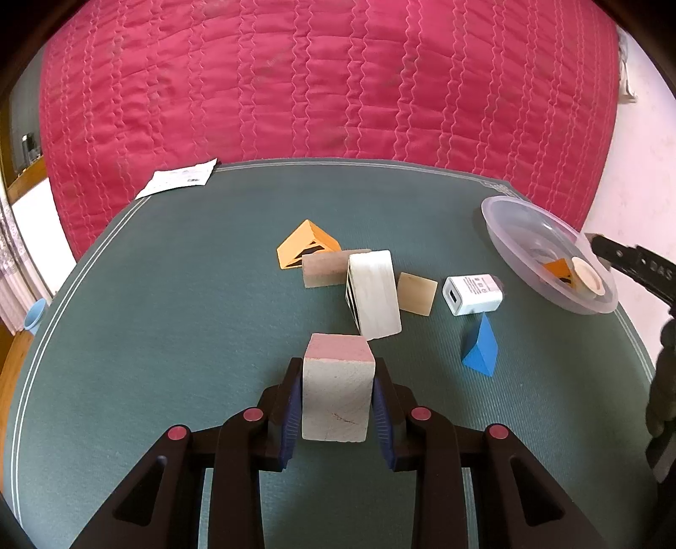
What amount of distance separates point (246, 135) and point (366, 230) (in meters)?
0.333

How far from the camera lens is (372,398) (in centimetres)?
10.6

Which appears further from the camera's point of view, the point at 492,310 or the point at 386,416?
the point at 492,310

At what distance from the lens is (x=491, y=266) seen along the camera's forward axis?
240 mm

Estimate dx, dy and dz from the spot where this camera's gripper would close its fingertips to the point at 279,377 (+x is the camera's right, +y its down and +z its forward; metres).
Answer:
(-0.036, 0.014, 0.019)

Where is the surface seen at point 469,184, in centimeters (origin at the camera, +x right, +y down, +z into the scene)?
(24.6, -21.3, 41.8)

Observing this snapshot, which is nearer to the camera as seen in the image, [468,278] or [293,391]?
[293,391]

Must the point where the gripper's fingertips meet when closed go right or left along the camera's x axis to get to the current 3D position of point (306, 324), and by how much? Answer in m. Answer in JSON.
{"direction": "left", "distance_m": 0.022}

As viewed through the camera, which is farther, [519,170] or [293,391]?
[519,170]

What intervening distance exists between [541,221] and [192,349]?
466 millimetres

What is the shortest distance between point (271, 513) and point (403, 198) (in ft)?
1.180

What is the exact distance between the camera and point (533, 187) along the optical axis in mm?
505

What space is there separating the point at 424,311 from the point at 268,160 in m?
0.409

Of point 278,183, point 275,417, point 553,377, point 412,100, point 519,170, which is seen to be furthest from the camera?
point 519,170

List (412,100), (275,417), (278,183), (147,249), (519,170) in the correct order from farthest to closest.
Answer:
(519,170) > (412,100) > (278,183) > (147,249) > (275,417)

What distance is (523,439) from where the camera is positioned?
4.65 inches

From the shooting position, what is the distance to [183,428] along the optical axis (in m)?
0.066

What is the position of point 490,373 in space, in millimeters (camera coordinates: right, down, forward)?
(104, 53, 152)

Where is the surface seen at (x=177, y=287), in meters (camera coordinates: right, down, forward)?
(-0.142, -0.008, 0.197)

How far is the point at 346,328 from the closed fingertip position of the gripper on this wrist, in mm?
50

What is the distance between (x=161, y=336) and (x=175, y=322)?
0.64 inches

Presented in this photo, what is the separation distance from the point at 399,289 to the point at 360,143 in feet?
1.255

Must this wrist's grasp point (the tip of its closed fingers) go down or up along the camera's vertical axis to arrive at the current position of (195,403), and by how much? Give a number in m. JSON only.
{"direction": "down", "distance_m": 0.030}

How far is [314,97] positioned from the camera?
0.368m

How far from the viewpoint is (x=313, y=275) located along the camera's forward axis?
0.641 ft

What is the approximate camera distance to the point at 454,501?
4.2 cm

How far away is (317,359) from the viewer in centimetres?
10.5
